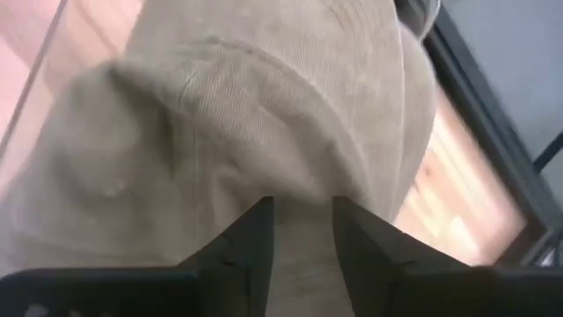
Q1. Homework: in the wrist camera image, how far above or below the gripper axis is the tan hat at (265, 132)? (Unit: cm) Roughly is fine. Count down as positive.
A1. -3

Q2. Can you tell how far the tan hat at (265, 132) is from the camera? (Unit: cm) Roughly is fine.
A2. 11

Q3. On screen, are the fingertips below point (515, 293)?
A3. no

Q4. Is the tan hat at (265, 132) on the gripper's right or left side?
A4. left

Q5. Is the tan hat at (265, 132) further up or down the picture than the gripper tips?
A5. up

